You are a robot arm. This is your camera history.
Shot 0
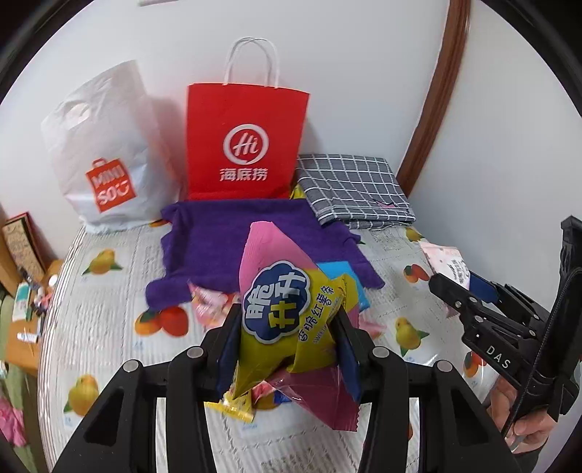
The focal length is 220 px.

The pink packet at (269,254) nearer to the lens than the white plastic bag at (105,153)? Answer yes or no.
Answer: Yes
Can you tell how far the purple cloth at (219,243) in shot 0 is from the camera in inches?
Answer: 15.7 in
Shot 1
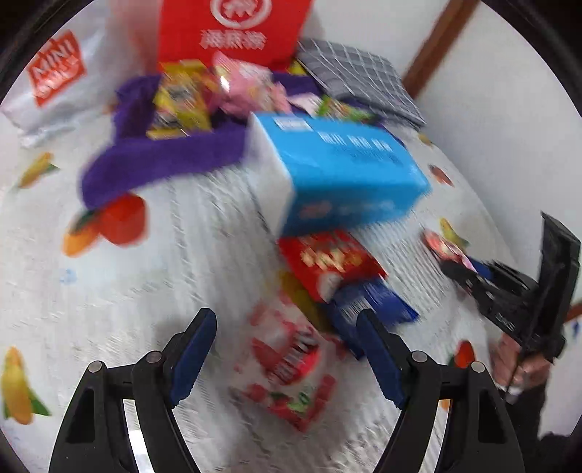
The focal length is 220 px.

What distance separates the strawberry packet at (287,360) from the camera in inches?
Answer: 4.1 in
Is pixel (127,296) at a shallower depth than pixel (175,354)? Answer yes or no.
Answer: No
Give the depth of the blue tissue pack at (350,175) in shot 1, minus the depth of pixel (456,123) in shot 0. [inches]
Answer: -13.0 in
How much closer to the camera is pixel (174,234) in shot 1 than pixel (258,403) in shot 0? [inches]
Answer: 2.7 in
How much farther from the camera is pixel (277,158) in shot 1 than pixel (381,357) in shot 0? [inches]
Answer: 2.3 in
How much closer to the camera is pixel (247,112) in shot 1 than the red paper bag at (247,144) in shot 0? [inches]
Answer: 7.9 in
